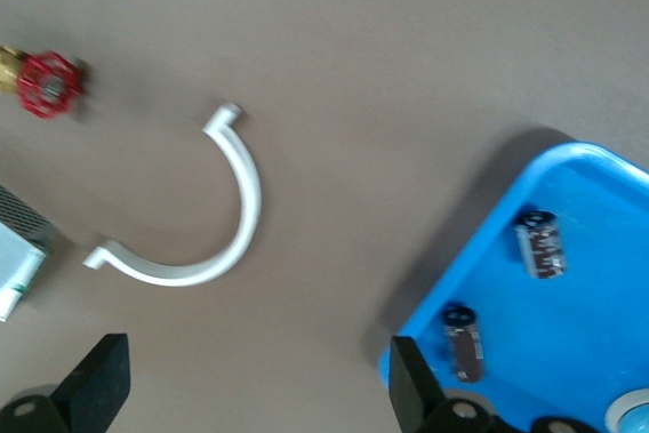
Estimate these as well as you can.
- the dark electrolytic capacitor located at (538, 235) depth from viewpoint: 33 centimetres
- fingertip aim correction toward the dark electrolytic capacitor located at (538, 235): 20 centimetres to the right; 1 centimetre up
